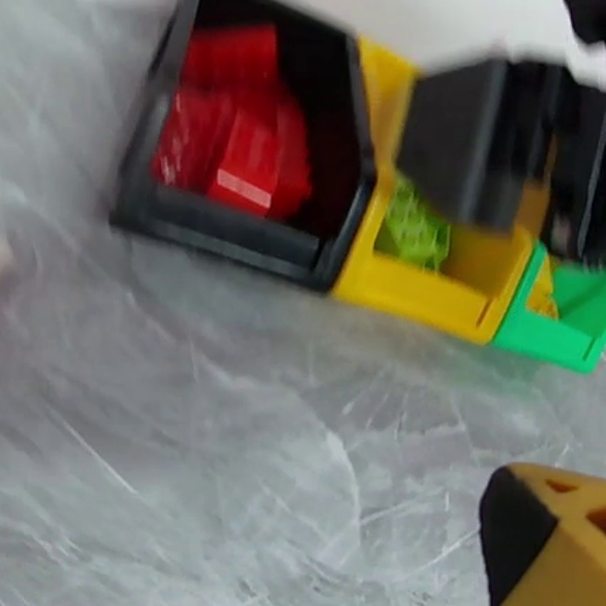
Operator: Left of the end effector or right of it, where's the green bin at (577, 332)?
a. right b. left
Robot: a.
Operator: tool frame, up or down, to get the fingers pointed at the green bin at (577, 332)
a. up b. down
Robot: b.
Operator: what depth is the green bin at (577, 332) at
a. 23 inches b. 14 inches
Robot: b.
